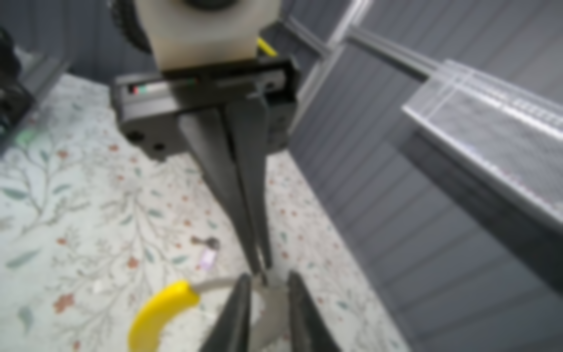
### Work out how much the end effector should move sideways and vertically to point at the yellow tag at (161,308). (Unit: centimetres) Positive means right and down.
(-5.5, 1.6)

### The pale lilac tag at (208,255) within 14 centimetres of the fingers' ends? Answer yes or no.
No

